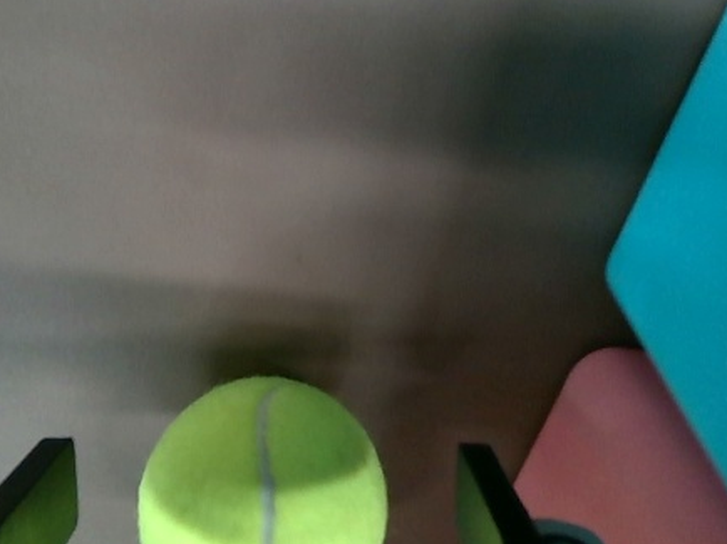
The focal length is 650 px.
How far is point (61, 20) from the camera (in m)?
0.142
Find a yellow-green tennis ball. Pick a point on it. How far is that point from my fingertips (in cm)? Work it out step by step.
Where the fingertips would meet: at (271, 456), depth ≈ 16.4 cm
Yellow-green tennis ball: at (263, 501), depth ≈ 14.0 cm
Forward = object depth - fingertip depth = 14.0 - 16.4 = -2.4 cm
Right of the fingertips ≈ 0.0 cm
Down from the fingertips ≈ 0.1 cm
Straight-line distance = sqrt(forward^2 + right^2 + down^2) = sqrt((-2.4)^2 + 0.0^2 + 0.1^2) = 2.4 cm
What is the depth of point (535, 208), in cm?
17.3
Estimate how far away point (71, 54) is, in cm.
14.6
